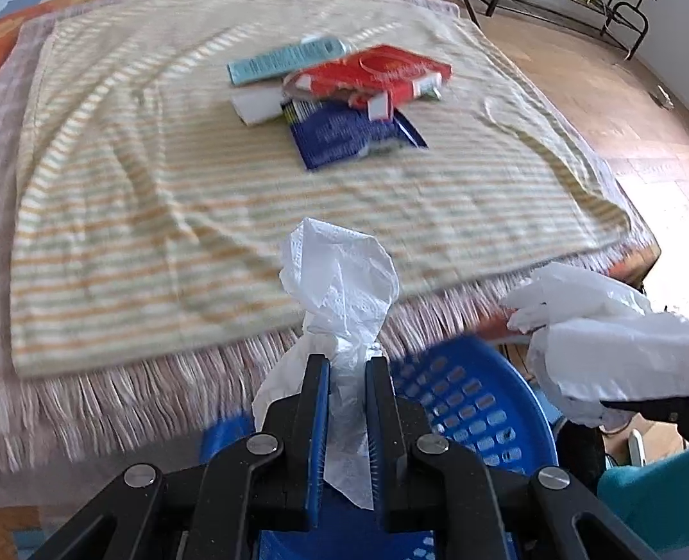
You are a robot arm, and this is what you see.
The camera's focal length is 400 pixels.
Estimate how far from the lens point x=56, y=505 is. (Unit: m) Point x=56, y=505 sits about 0.145 meters away.
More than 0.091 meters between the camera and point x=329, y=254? Yes.
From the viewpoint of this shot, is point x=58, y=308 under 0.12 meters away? No.
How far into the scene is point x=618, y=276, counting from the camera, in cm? Around 31.0 centimeters.
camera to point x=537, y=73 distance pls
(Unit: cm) I'd say 121.5 centimeters.
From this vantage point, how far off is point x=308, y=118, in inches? Roughly 10.3 inches.
